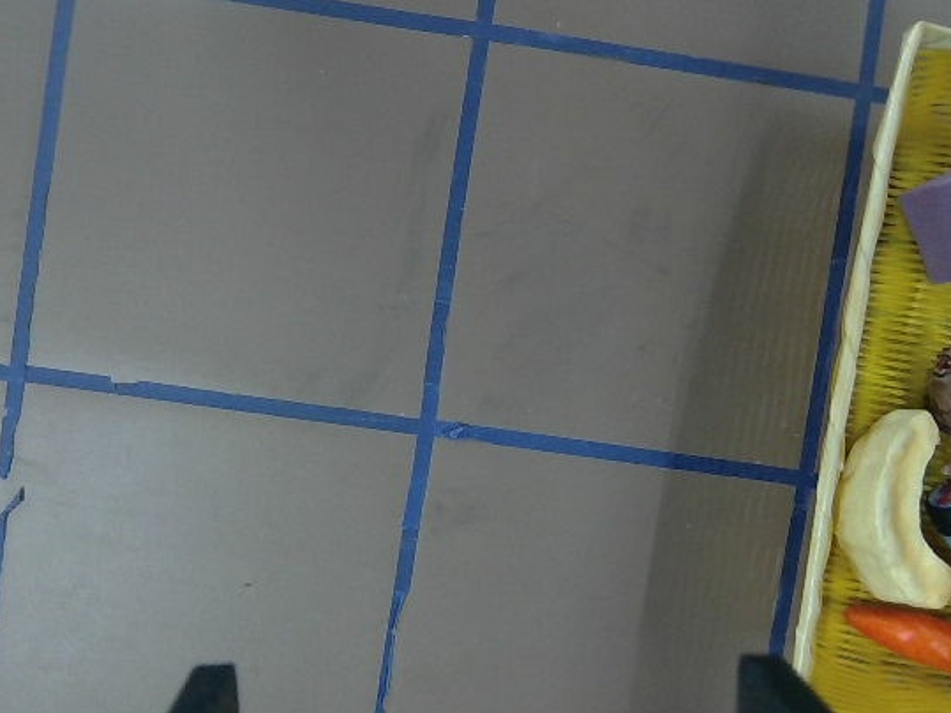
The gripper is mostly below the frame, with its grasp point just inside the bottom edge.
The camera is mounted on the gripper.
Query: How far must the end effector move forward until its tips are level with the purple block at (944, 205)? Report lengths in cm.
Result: Roughly 30.9cm.
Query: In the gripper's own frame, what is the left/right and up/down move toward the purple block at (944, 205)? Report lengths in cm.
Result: Right: 27.5cm / up: 12.6cm.
